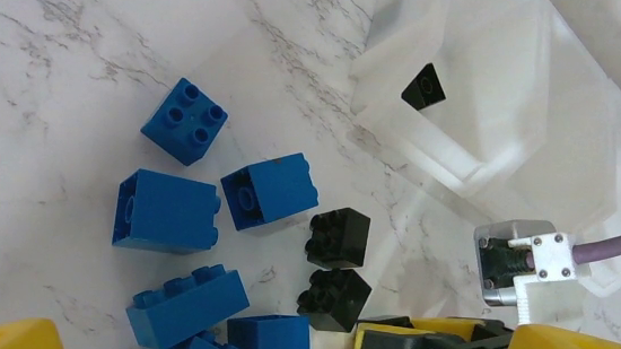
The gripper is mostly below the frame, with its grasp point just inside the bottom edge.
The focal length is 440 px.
- In this wrist-cam shot, is the marble at pixel (57, 40) right of the fingers?
[A] No
[B] Yes
- [A] No
- Ignoring left-right and up-down, how far ahead of the fingers along the gripper's axis is the marble at pixel (57, 40)?
[A] 15.6 cm
[B] 4.6 cm
[C] 8.5 cm
[D] 28.6 cm
- [A] 15.6 cm
